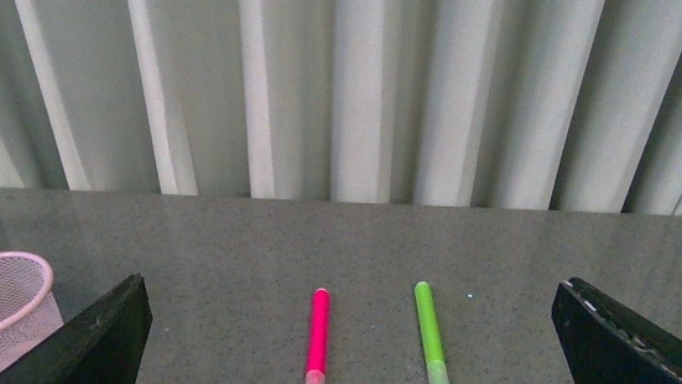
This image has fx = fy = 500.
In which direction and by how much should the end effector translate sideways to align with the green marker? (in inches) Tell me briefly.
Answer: Roughly 4 in right.
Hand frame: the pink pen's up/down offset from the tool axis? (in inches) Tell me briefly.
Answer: Around 10 in down, I think.
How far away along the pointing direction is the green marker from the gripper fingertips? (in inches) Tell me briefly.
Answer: 9 in.
